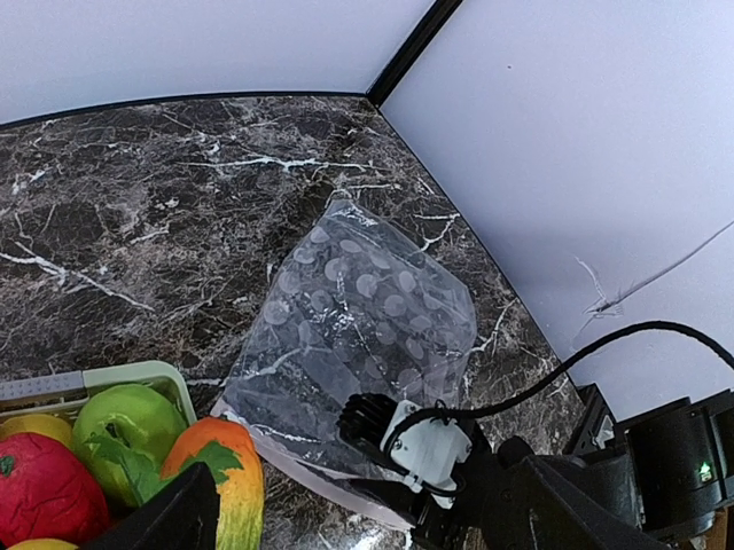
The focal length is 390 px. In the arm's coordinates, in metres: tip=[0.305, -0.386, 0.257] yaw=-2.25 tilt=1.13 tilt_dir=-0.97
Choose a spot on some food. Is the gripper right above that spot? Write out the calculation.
Food: pixel (52, 499)
Spot straight below the gripper: (253, 499)
Offset right in the picture ≈ -0.095 m
Offset up in the picture ≈ -0.020 m
Picture right, in the arm's axes = (cos(yaw), sin(yaw)) = (cos(-2.25), sin(-2.25)) = (-0.628, -0.778)
Picture up, in the arm's axes = (-sin(yaw), cos(yaw)) = (0.778, -0.628)
Move = offset right × picture right + offset up × picture up = -0.095 × (-0.628, -0.778) + (-0.020) × (0.778, -0.628) = (0.044, 0.086) m
New position = tip + move = (0.305, -0.386) + (0.044, 0.086) = (0.349, -0.300) m
Distance to move = √(0.044² + 0.086²) = 0.097 m
Lined up (within 0.02 m)? 0.097 ≥ 0.02, so no
